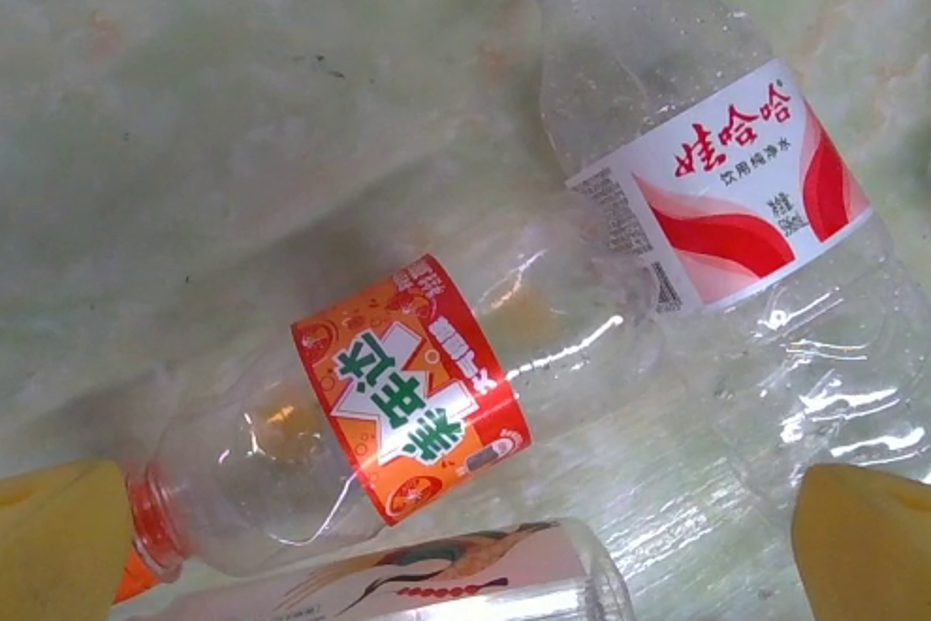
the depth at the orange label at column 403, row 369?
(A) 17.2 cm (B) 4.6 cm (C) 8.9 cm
(A) 17.2 cm

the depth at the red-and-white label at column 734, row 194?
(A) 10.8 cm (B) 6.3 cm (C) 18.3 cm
(C) 18.3 cm

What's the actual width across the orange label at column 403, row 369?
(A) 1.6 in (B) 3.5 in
(A) 1.6 in

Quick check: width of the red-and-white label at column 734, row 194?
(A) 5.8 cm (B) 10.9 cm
(A) 5.8 cm

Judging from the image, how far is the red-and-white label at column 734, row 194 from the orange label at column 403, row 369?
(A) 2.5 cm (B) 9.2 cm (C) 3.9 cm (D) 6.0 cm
(B) 9.2 cm

